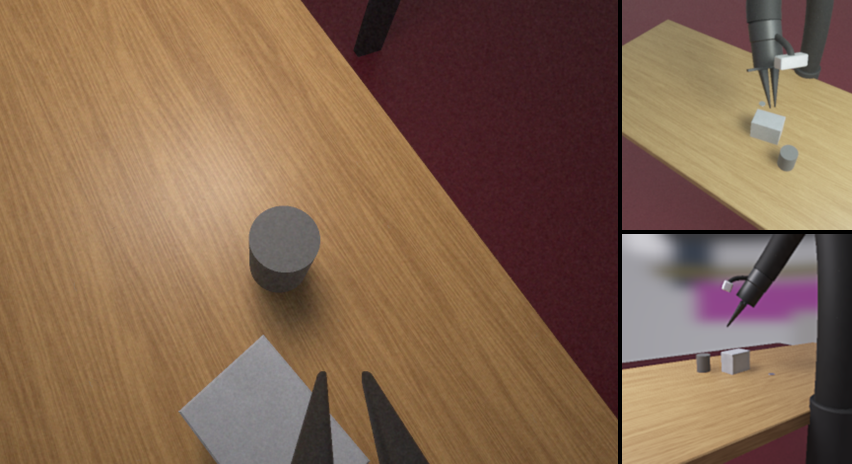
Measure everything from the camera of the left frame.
the block seen at x=259, y=414 camera distance (centimetres): 15.9
nearer to lens (the spot at x=99, y=150 / the cylinder seen at x=282, y=248): cylinder seen at x=282, y=248
depth margin the spot at x=516, y=43 over the spot at x=125, y=359 (centimetres): 173.2
